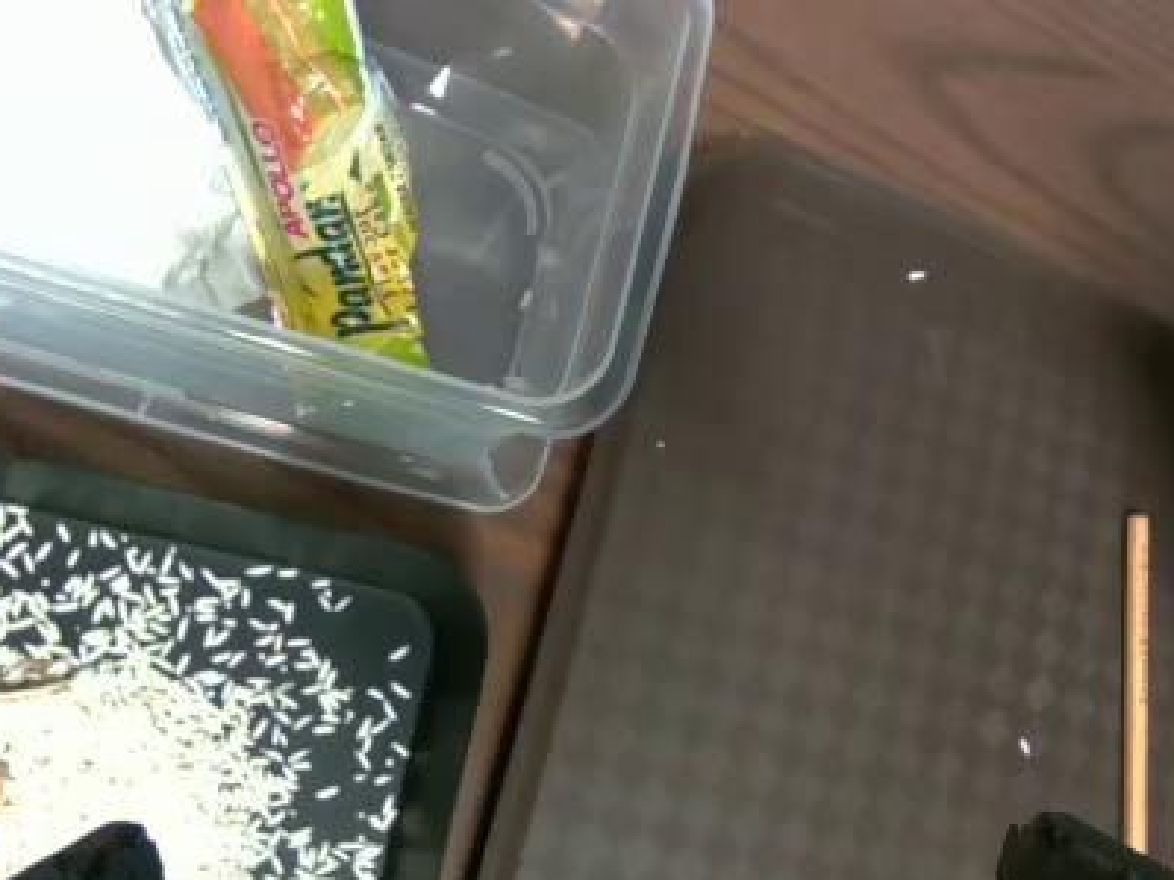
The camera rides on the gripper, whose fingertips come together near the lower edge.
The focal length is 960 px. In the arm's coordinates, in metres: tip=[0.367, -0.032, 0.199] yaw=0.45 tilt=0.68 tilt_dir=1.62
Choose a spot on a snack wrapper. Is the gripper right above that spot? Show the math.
Snack wrapper: at (280, 72)
Spot straight below the gripper: (370, 743)
Error right in the picture ≈ -0.037 m
Error up in the picture ≈ 0.181 m
Picture right, in the arm's axes = (cos(yaw), sin(yaw)) = (cos(0.45), sin(0.45)) = (0.900, 0.435)
Picture up, in the arm's axes = (-sin(yaw), cos(yaw)) = (-0.435, 0.900)
Move = error right × picture right + error up × picture up = -0.037 × (0.900, 0.435) + 0.181 × (-0.435, 0.900) = (-0.112, 0.147) m
Goal = tip + move = (0.367, -0.032) + (-0.112, 0.147) = (0.255, 0.115) m
Length of the move = √((-0.112)² + 0.147²) = 0.185 m
Lined up (within 0.02 m)? 0.185 ≥ 0.02, so no
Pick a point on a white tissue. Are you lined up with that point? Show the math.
White tissue: at (45, 145)
Spot straight below the gripper: (370, 743)
Error right in the picture ≈ -0.101 m
Error up in the picture ≈ 0.169 m
Picture right, in the arm's axes = (cos(yaw), sin(yaw)) = (cos(0.45), sin(0.45)) = (0.900, 0.435)
Picture up, in the arm's axes = (-sin(yaw), cos(yaw)) = (-0.435, 0.900)
Move = error right × picture right + error up × picture up = -0.101 × (0.900, 0.435) + 0.169 × (-0.435, 0.900) = (-0.164, 0.108) m
Goal = tip + move = (0.367, -0.032) + (-0.164, 0.108) = (0.203, 0.076) m
Length of the move = √((-0.164)² + 0.108²) = 0.196 m
Lined up (within 0.02 m)? 0.196 ≥ 0.02, so no
